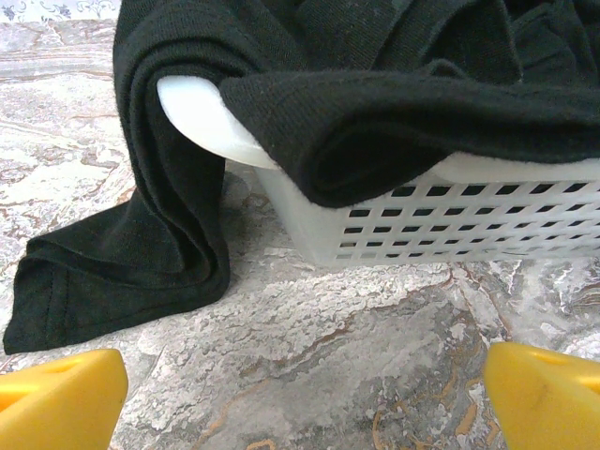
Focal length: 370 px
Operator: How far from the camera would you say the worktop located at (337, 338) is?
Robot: 15.5 centimeters.
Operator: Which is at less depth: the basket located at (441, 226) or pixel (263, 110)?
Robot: Pixel (263, 110).
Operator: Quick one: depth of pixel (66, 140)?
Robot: 23.6 centimeters.
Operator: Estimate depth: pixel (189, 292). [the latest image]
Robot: 16.3 centimeters.
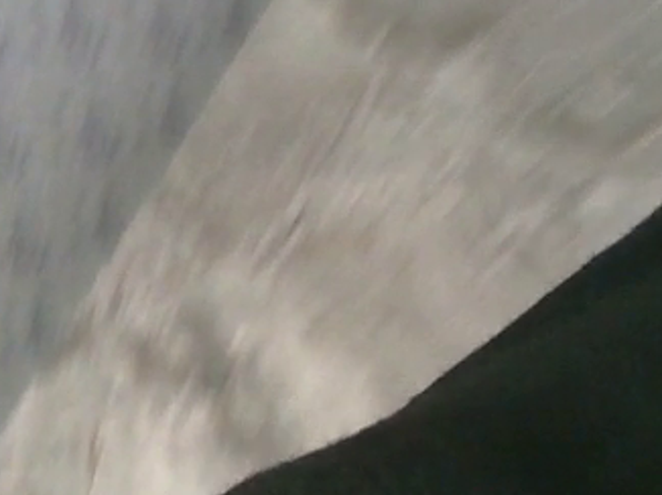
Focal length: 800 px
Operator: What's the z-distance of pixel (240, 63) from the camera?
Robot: 68.9 centimeters.
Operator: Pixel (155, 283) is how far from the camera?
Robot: 60.2 centimeters.
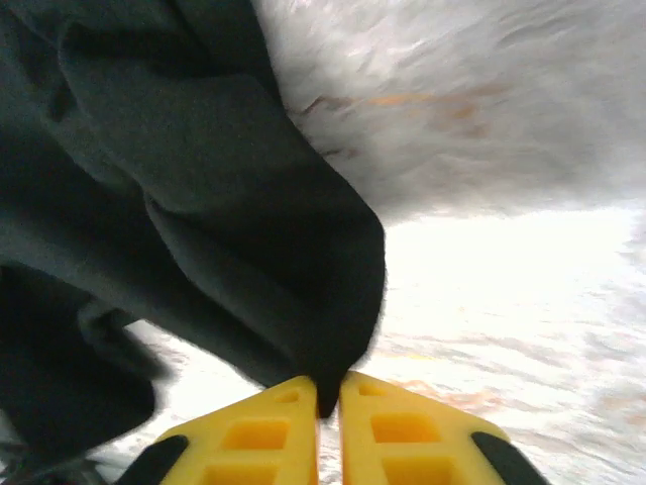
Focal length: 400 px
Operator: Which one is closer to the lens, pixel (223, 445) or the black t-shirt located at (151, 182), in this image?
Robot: Pixel (223, 445).
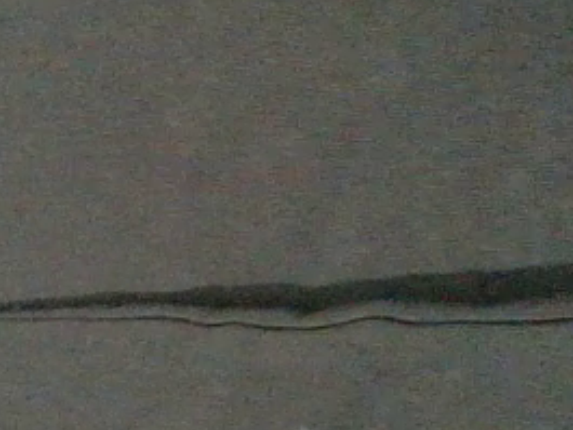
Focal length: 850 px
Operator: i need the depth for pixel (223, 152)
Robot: 20.6 centimeters.
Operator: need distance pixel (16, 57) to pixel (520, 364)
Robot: 15.4 centimeters.
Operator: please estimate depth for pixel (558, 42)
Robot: 16.5 centimeters.
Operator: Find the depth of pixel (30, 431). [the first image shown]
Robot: 6.3 centimeters.
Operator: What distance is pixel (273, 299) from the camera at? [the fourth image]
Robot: 20.8 centimeters.
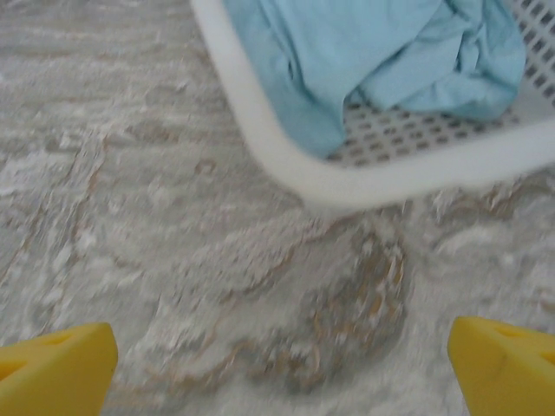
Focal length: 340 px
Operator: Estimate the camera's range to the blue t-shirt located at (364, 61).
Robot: 22.9 centimeters.
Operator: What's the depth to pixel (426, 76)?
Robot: 23.6 centimeters.
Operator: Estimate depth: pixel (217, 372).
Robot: 17.4 centimeters.
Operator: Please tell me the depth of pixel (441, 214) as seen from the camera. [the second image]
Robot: 49.4 centimeters.
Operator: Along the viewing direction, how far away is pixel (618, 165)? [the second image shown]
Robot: 44.9 centimeters.
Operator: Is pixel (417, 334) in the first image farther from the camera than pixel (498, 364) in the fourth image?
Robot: No.
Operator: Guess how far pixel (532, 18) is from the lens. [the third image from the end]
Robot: 9.3 centimeters.
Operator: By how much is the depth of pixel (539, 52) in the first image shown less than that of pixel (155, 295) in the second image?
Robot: 37.6 centimeters.
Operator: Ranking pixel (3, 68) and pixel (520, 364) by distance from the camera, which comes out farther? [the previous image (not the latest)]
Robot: Pixel (3, 68).
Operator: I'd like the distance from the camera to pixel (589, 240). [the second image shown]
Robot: 43.4 centimeters.
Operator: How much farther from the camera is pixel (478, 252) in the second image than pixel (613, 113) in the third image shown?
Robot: 37.1 centimeters.
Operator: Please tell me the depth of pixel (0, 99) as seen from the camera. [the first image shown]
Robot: 26.3 centimeters.
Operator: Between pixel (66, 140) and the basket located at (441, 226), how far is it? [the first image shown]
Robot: 23.5 centimeters.
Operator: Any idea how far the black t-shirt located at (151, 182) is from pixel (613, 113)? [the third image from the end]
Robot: 13.0 centimeters.
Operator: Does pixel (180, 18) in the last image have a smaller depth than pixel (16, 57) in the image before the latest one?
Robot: No.
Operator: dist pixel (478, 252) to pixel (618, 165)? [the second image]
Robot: 8.7 centimeters.
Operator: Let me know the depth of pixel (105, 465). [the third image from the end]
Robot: 36.6 centimeters.
